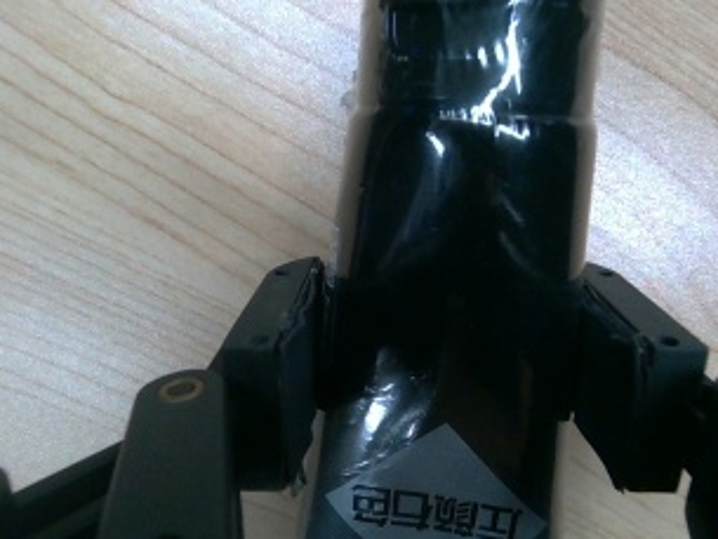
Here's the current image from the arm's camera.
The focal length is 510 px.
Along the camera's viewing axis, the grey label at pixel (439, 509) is 0.075 meters out.
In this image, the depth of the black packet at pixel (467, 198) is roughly 0.072 meters.
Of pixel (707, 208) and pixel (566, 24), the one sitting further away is pixel (707, 208).
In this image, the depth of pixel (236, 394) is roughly 0.071 meters.
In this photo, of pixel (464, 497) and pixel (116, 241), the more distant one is pixel (116, 241).
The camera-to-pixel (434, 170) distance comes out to 0.072 meters.
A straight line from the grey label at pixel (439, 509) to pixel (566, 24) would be 0.072 meters long.
